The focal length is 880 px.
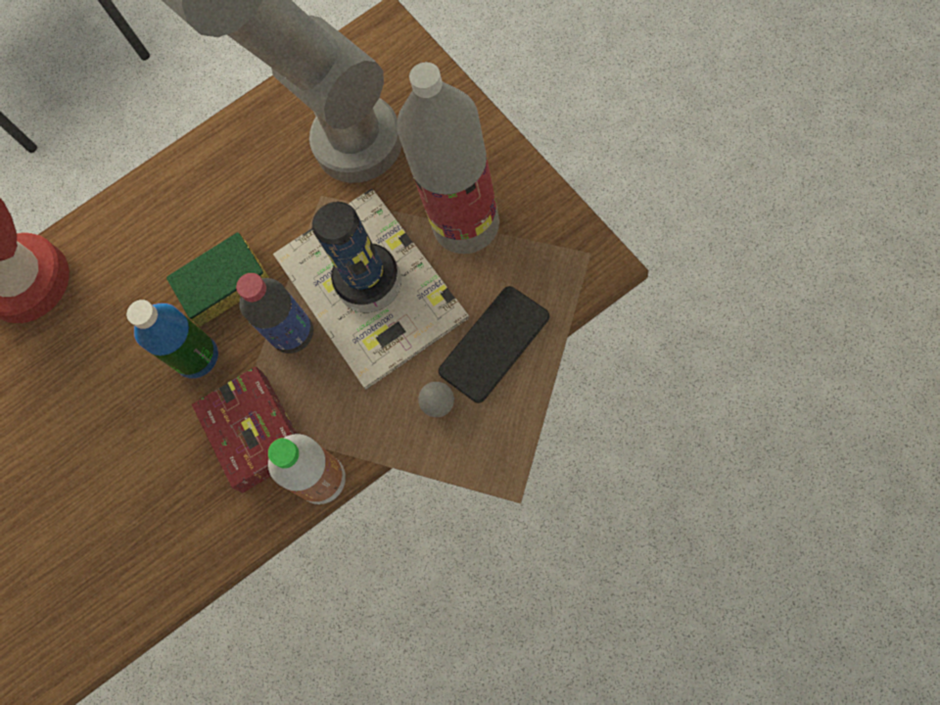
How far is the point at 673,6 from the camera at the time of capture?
86.32 inches

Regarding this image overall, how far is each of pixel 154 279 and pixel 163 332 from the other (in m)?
0.197

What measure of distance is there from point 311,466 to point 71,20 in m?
2.020

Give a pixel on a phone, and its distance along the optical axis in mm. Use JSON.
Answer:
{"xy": [493, 344], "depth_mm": 1086}

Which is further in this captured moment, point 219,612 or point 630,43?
point 630,43

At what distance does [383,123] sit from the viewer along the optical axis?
118.4 centimetres

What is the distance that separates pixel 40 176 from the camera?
89.14 inches

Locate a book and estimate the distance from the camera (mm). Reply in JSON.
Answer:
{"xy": [387, 326], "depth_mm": 1111}

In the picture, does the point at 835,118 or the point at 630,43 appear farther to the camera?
the point at 630,43

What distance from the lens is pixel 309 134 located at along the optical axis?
119.7 cm

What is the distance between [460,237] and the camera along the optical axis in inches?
43.20

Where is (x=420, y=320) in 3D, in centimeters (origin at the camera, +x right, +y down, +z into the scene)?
(-6.2, -4.0, 110.8)

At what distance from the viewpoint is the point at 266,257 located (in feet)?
3.868

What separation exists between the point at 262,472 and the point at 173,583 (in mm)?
168

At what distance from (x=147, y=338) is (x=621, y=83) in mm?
1481

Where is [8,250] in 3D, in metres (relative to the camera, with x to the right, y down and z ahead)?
(-0.567, -0.126, 1.085)

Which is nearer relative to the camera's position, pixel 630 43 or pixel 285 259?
pixel 285 259

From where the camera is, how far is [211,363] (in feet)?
3.701

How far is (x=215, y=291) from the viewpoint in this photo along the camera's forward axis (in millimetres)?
1134
